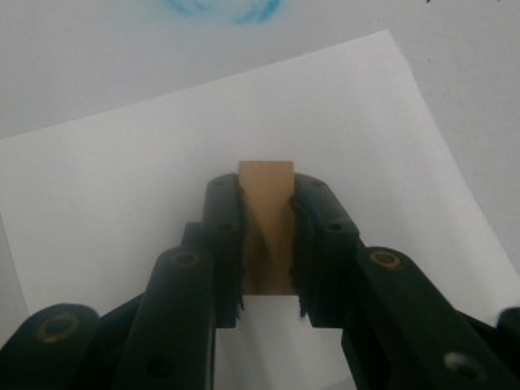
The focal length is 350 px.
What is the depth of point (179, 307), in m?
0.060
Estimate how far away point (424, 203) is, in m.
0.120
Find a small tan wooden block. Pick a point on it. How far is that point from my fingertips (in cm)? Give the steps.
Where the fingertips would meet: pixel (263, 215), depth ≈ 11.2 cm
Small tan wooden block: pixel (265, 223), depth ≈ 9.2 cm
Ahead = object depth - fingertip depth = 9.2 - 11.2 = -2.0 cm
Right of the fingertips ≈ -0.1 cm
Down from the fingertips ≈ 0.1 cm
Total distance = sqrt(ahead^2 + right^2 + down^2) = sqrt((-2.0)^2 + (-0.1)^2 + 0.1^2) = 2.0 cm
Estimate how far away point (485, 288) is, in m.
0.116
